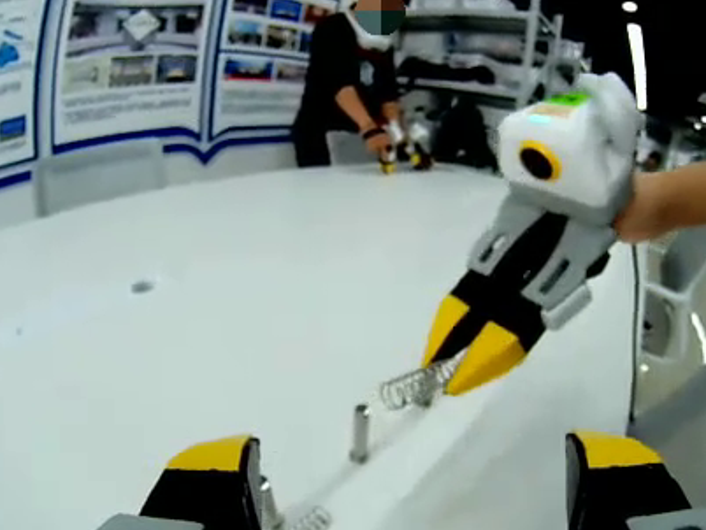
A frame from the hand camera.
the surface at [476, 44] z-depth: 116.2 in
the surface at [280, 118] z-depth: 96.6 in
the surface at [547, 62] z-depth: 85.8 in
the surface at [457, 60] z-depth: 91.0 in
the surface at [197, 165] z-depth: 85.0 in
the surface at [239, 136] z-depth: 90.2 in
